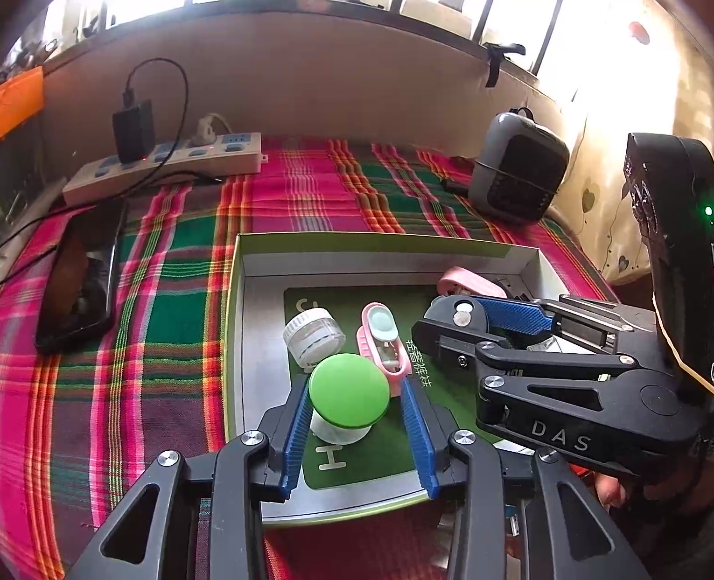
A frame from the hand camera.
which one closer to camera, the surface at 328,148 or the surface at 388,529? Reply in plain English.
Should be the surface at 388,529.
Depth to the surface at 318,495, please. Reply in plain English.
About 100 mm.
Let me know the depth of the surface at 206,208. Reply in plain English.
Somewhere near 218 mm.
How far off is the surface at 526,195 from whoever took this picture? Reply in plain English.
288 mm from the camera.
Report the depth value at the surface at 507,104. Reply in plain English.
374 mm, roughly.
